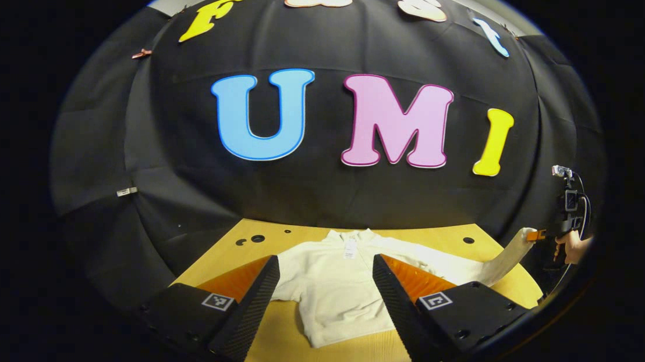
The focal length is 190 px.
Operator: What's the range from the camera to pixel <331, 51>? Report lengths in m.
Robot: 0.410 m.
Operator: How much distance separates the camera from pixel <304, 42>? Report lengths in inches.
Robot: 15.8 in.
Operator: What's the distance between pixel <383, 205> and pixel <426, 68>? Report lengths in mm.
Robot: 550 mm.
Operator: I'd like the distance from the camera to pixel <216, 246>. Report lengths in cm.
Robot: 56.8 cm.
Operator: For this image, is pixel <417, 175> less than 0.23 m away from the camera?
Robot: No.
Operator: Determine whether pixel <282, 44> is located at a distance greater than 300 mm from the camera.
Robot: Yes.
